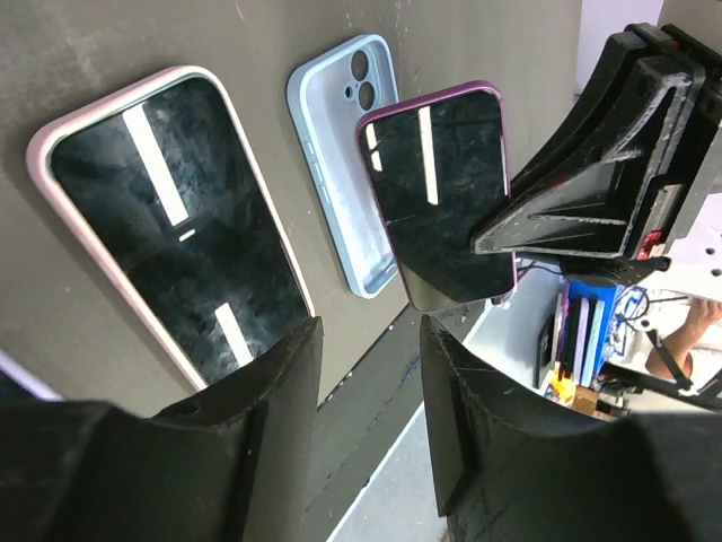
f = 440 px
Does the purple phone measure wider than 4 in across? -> No.
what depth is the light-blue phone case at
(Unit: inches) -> 9.3 in.
